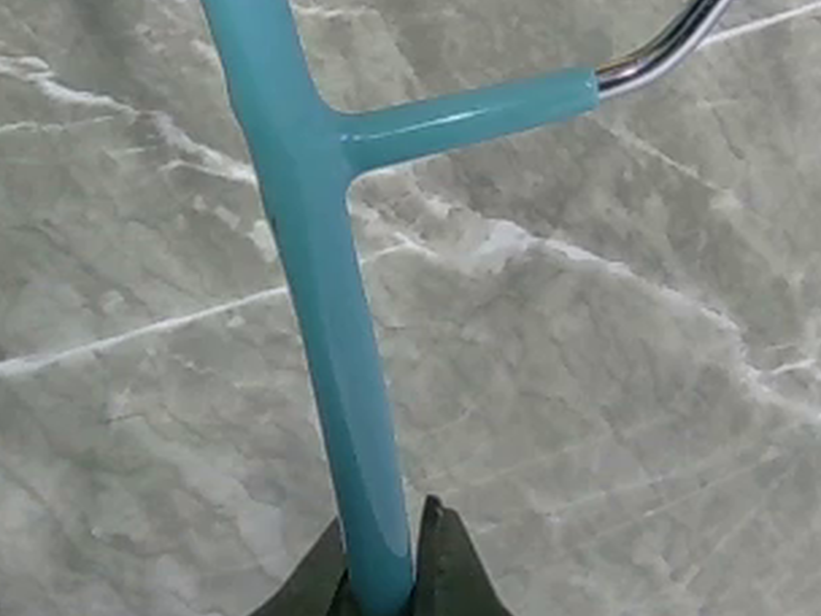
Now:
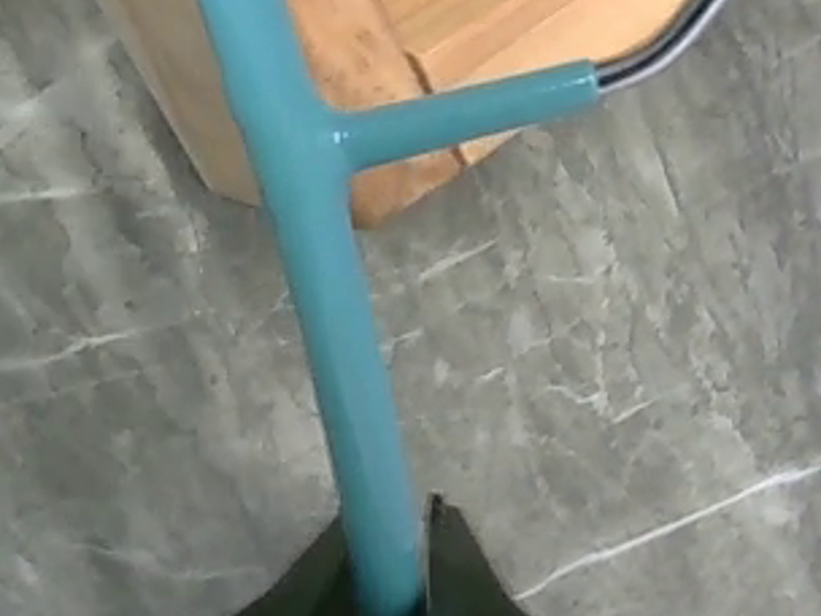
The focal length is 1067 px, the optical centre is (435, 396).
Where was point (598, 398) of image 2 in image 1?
out of view
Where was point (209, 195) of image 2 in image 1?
out of view
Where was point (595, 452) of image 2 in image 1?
out of view
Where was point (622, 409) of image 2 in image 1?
out of view
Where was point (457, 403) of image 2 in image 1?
out of view
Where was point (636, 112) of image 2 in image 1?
out of view
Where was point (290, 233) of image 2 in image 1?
moved
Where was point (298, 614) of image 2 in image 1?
on the gripper
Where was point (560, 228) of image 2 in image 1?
out of view
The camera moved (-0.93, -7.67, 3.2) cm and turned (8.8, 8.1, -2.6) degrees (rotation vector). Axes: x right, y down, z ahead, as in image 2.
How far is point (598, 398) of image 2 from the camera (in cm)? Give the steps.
Match in image 1: out of view, so can't triangulate
Estimated depth ≈ 22.3 cm
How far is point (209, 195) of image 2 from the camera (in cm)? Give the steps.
Match in image 1: out of view, so can't triangulate
Estimated depth ≈ 17.0 cm
